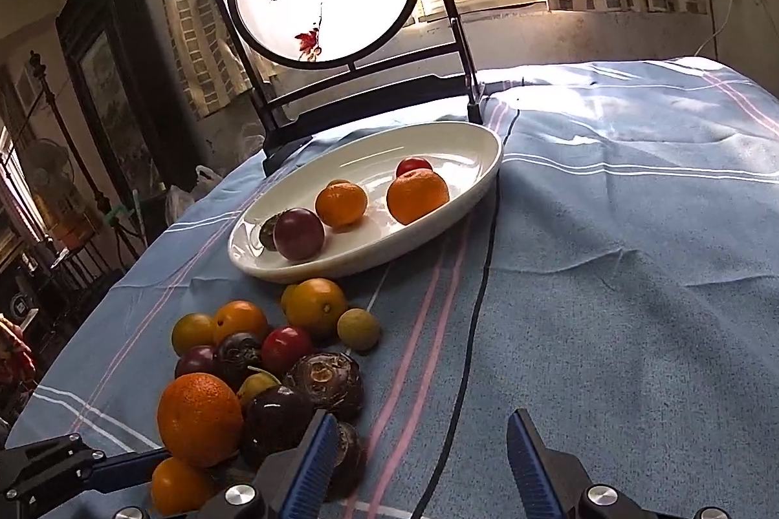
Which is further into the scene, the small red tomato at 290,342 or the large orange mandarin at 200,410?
The small red tomato, by depth.
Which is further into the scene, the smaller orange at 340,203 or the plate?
The plate, by depth.
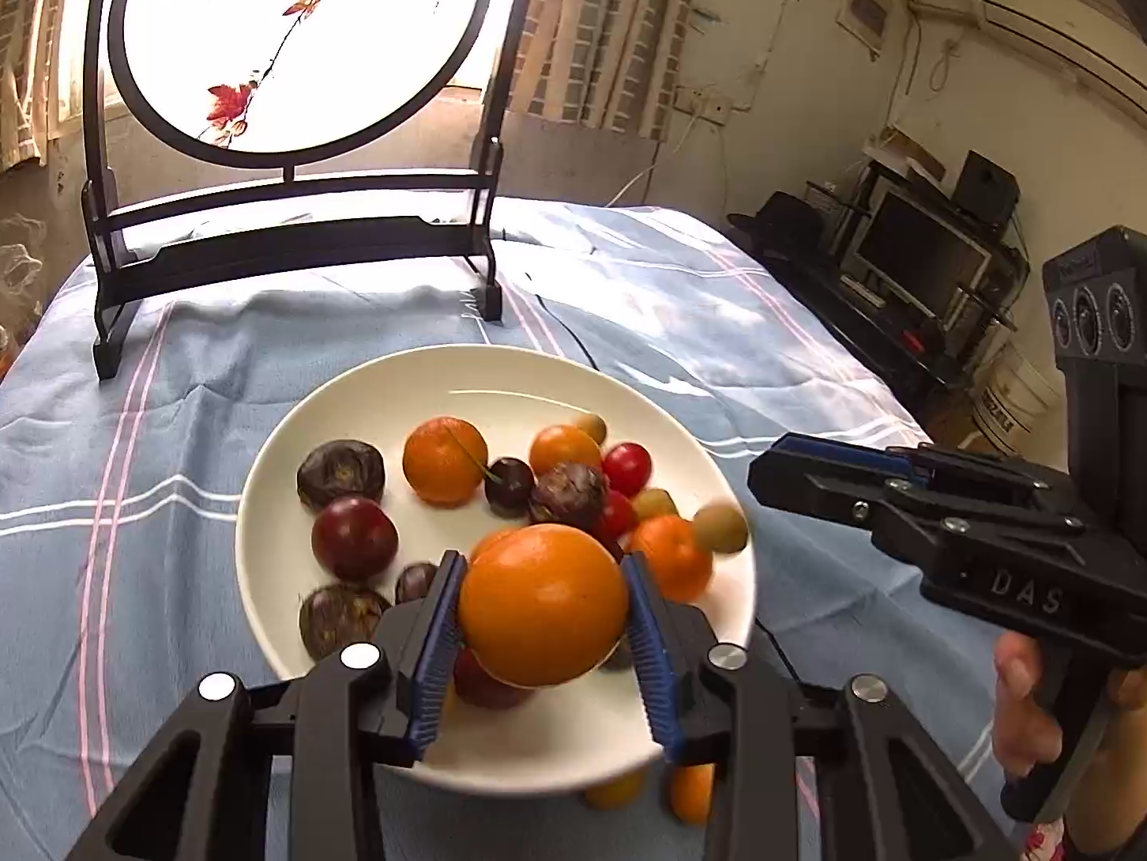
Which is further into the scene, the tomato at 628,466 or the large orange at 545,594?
The tomato, by depth.
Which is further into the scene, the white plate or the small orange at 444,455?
The small orange, by depth.
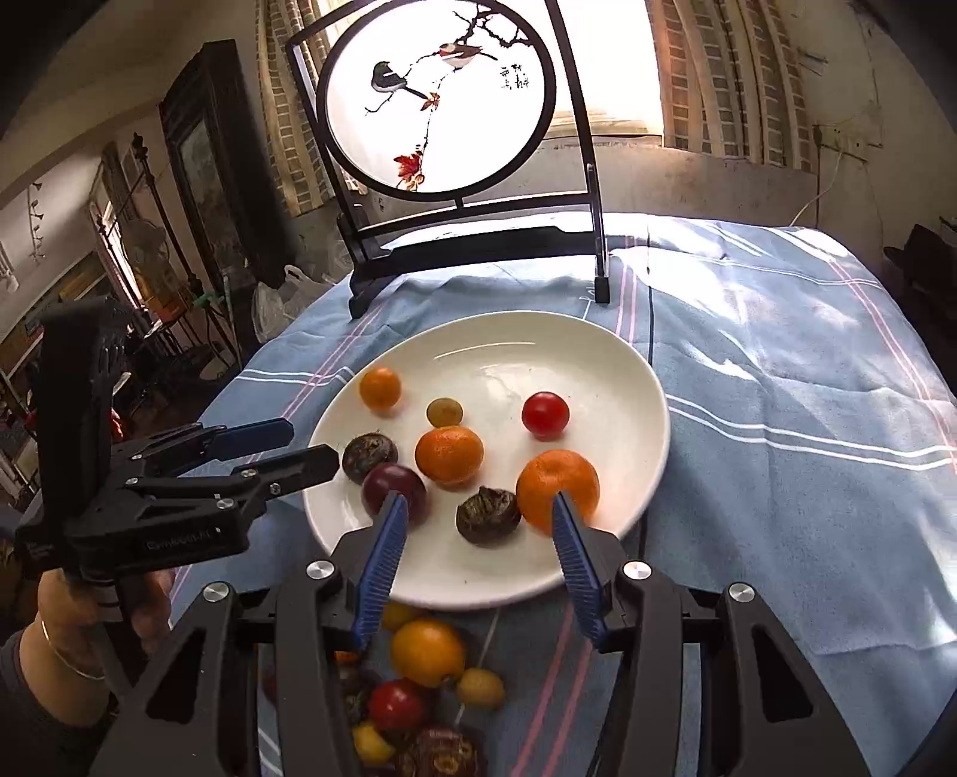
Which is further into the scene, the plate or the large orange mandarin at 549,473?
The plate, by depth.
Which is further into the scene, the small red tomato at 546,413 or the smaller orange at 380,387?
The smaller orange, by depth.
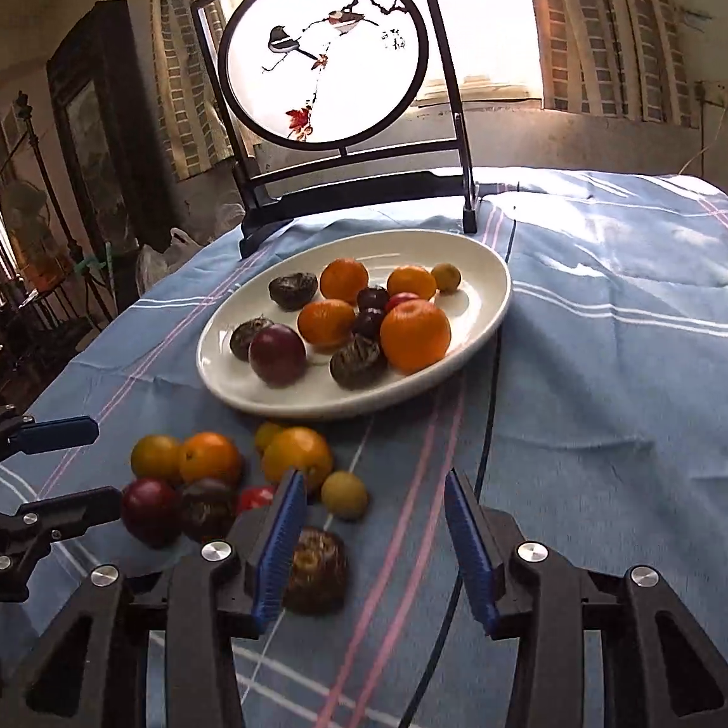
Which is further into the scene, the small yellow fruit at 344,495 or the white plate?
The white plate, by depth.
